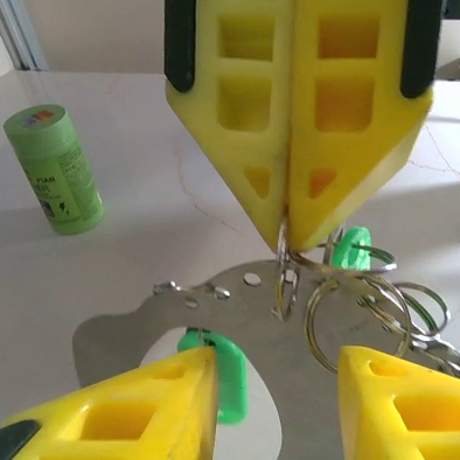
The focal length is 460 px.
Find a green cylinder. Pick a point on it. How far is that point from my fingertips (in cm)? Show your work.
Where the fingertips would meet: pixel (276, 371), depth: about 9.4 cm
Green cylinder: pixel (41, 133), depth: about 35.4 cm
Ahead = object depth - fingertip depth = 35.4 - 9.4 = 26.0 cm
Right of the fingertips: about -17.8 cm
Down from the fingertips: about -8.6 cm
Total distance = sqrt(ahead^2 + right^2 + down^2) = sqrt(26.0^2 + (-17.8)^2 + (-8.6)^2) = 32.7 cm
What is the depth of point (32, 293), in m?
0.363
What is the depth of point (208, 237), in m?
0.399
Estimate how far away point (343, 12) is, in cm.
8.0
